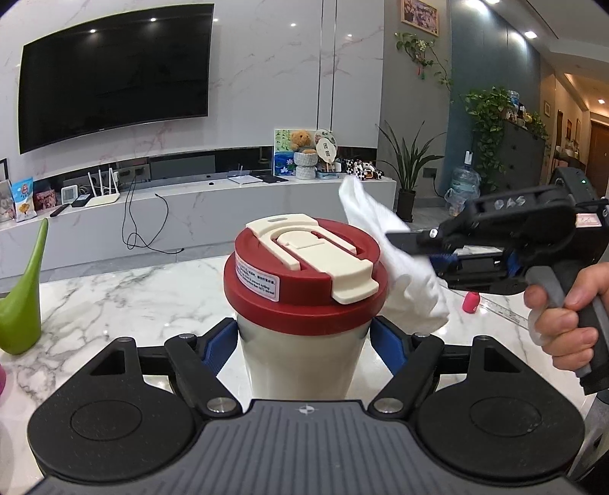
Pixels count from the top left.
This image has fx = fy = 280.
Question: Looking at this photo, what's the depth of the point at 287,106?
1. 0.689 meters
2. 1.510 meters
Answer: 2. 1.510 meters

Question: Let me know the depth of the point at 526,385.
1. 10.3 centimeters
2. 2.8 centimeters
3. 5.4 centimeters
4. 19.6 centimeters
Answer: 3. 5.4 centimeters

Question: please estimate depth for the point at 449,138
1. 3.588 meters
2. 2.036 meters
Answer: 2. 2.036 meters

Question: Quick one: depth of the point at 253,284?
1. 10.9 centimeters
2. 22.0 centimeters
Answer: 1. 10.9 centimeters

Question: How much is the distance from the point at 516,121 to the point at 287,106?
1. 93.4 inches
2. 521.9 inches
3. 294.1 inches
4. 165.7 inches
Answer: 1. 93.4 inches

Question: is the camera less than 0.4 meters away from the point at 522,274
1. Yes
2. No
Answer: 1. Yes

